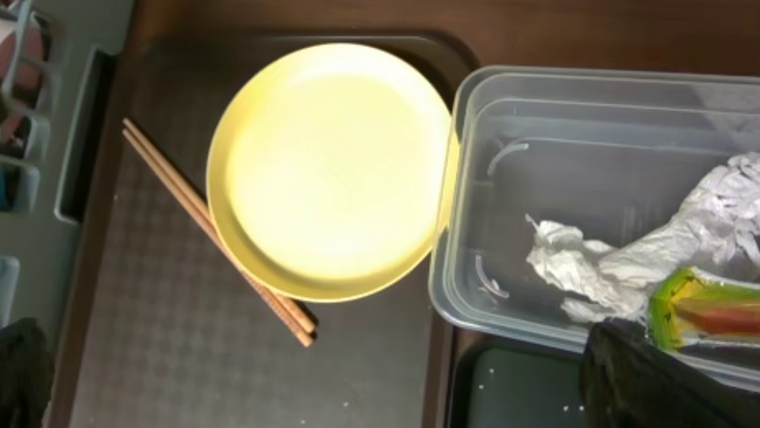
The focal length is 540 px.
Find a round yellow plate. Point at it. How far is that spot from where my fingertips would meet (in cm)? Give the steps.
Where the fingertips would meet: pixel (308, 368), depth ≈ 9.5 cm
Round yellow plate: pixel (326, 162), depth ≈ 40.0 cm
Forward = object depth − fingertip depth = 40.0 − 9.5 = 30.5 cm
Right of the fingertips ≈ 1.3 cm
Down from the fingertips ≈ -4.1 cm
Distance = √(forward² + right² + down²) = √(30.5² + 1.3² + (-4.1)²) = 30.8 cm
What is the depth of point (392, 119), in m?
0.390
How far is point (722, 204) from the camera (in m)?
0.299
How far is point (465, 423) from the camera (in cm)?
33.4
